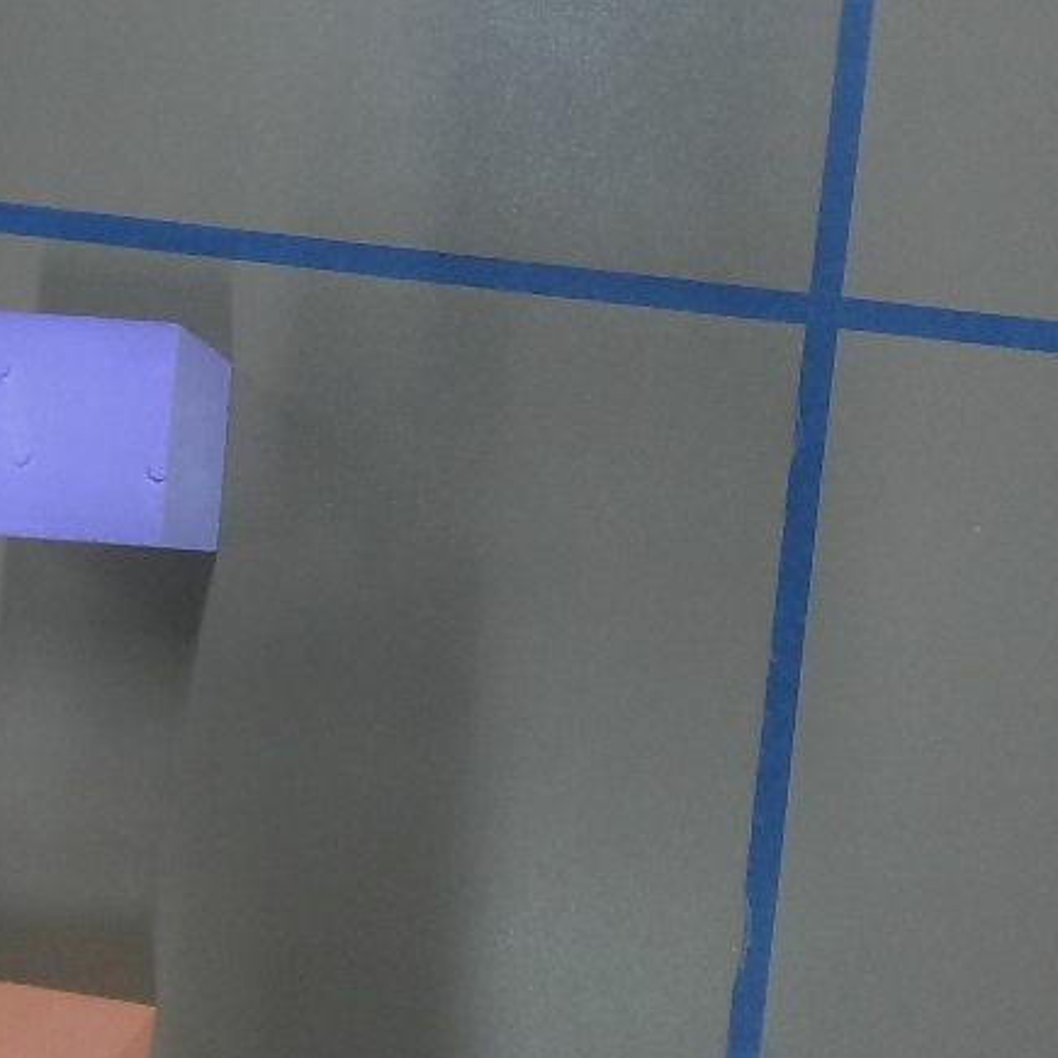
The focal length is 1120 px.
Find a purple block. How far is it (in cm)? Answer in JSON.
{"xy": [83, 421], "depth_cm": 29.9}
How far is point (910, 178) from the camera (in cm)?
35.6
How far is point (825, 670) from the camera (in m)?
0.345
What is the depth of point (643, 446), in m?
0.353
